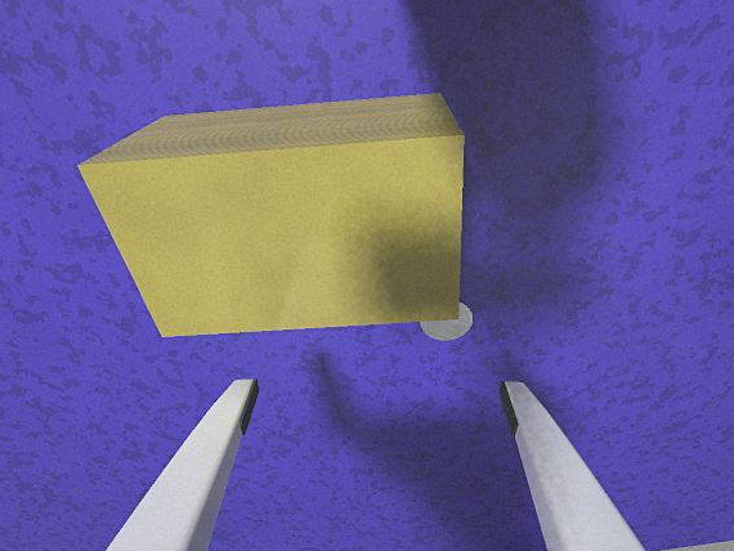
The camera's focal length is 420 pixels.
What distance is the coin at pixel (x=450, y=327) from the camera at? 196 mm
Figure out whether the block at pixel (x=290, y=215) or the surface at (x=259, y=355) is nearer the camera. The block at pixel (x=290, y=215)
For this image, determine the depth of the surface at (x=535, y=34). 132 mm
